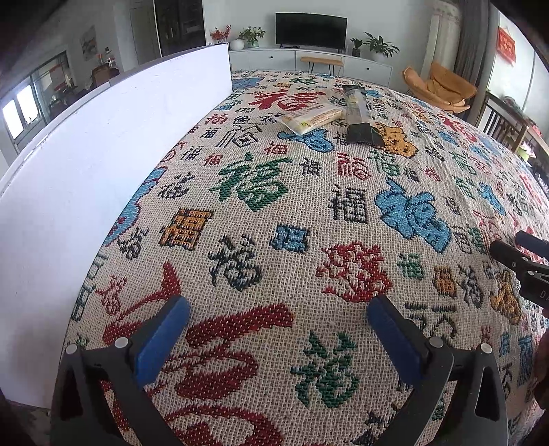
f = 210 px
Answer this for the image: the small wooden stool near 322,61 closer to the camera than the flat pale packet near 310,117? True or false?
False.
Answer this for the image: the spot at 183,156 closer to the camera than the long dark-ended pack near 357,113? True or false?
True.
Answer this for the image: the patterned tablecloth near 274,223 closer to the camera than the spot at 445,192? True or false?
True.
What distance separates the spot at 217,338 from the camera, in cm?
9.9 cm.
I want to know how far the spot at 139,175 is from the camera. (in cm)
16.4 cm.
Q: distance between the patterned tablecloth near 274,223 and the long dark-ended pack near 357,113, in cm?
20.0 cm.
